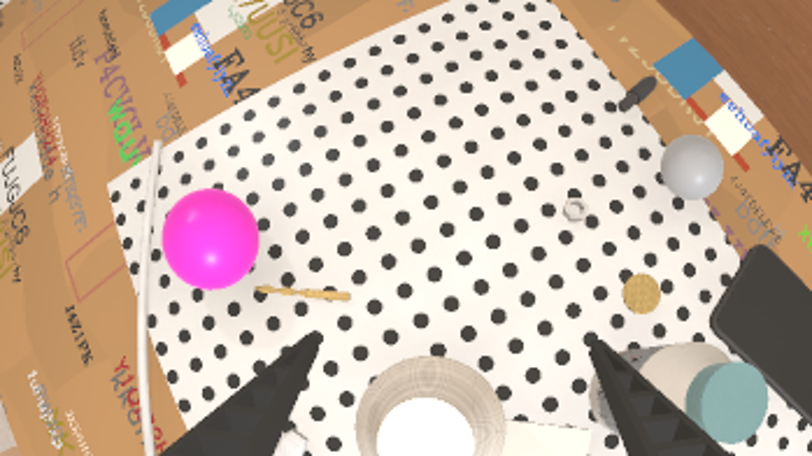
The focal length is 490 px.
Centering the tool tip on the bottle at (431, 426) calls for a sideways translation of 7 mm to the left.
The along-axis distance from the fingertips to the nut at (582, 208) works out to 134 mm.
The arm's lateral step to align the jaws with the drill bit at (305, 291) is 84 mm to the left.
In the comparison of the bottle at (696, 389) and the coin at (640, 294), the gripper's nearest is the bottle.
The ball at (210, 238) lies roughly 144 mm from the fingertips.
In image space, the end effector points at the bottle at (431, 426) after moving down.
The three-part move needed to put the fingertips on the spot at (84, 329) is 249 mm to the left, 64 mm down and 89 mm forward.
